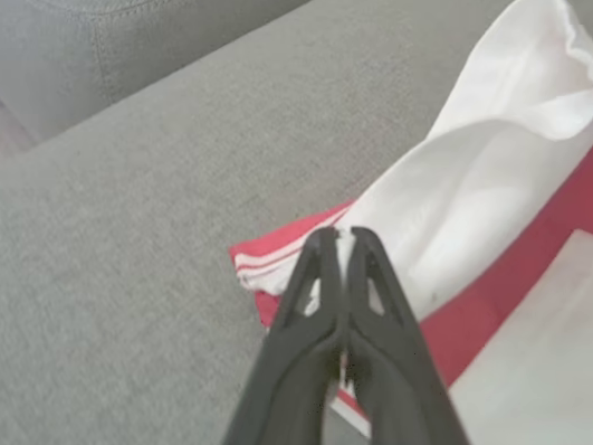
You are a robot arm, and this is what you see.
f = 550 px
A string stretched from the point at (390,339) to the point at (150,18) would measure 44.5 centimetres.
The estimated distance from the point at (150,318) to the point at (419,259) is 14.7 centimetres.
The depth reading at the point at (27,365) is 22.5 centimetres.
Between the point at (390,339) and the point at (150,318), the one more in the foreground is the point at (390,339).
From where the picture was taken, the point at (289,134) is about 28.8 centimetres away.
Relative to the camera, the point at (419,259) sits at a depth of 11.5 centimetres.
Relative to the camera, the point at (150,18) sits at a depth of 45.8 centimetres.
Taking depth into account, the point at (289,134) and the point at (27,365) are 15.9 centimetres apart.
